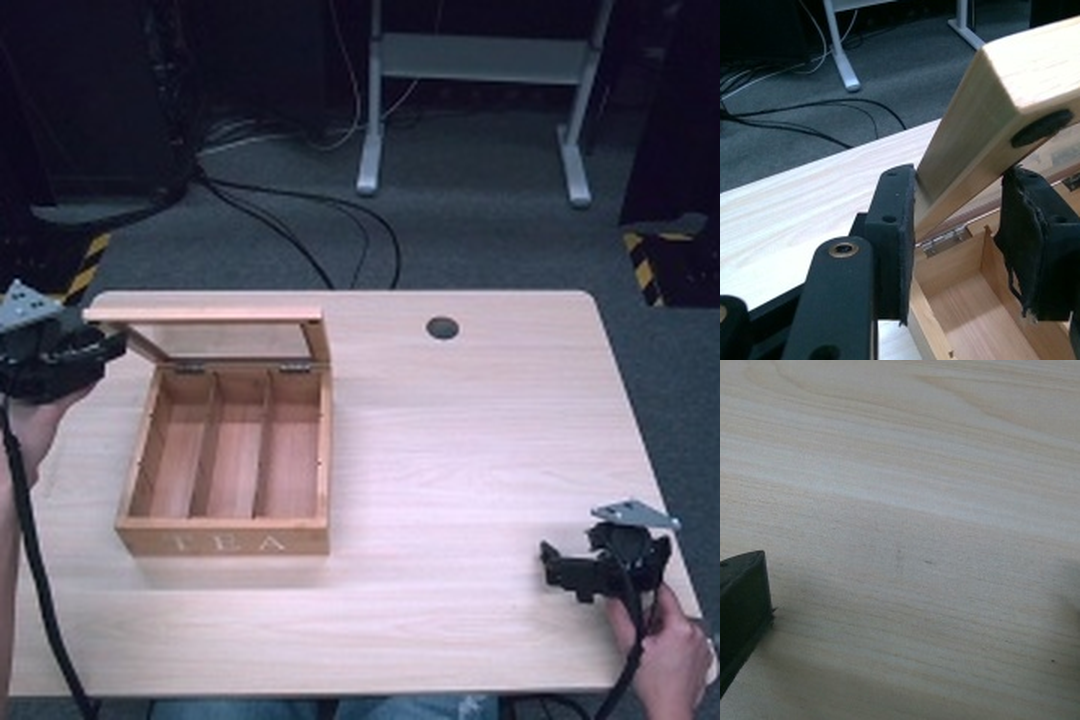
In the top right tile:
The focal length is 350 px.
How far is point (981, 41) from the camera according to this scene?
6.464 ft

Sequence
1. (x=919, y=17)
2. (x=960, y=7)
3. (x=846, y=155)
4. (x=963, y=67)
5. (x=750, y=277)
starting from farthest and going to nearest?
(x=919, y=17) > (x=960, y=7) > (x=963, y=67) > (x=846, y=155) > (x=750, y=277)

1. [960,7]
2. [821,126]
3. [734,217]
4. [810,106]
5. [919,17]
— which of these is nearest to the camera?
[734,217]

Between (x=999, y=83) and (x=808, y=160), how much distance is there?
4.666ft

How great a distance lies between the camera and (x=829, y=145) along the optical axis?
4.852ft

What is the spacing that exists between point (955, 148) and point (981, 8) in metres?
2.678

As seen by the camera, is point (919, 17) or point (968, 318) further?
point (919, 17)

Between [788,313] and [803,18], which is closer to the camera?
[788,313]

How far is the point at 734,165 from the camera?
145.0cm

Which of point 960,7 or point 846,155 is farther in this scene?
point 960,7

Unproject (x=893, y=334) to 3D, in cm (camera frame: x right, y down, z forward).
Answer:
(-0.5, 13.0, 29.8)

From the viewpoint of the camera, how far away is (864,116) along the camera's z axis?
1.611 m

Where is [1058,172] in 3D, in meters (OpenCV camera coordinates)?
(0.136, -0.007, 0.294)

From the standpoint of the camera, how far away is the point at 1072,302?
2.96 inches

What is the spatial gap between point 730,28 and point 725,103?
379 millimetres

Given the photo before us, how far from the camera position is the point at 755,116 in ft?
5.506

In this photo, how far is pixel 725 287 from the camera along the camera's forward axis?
347mm

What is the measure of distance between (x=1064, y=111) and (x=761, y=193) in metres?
0.418

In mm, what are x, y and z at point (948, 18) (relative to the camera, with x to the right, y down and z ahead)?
(325, -1066, 2304)

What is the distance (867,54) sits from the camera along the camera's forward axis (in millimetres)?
2034

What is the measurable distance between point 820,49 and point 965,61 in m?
0.840

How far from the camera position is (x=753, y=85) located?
188.4 cm

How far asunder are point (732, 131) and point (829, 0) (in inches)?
31.47
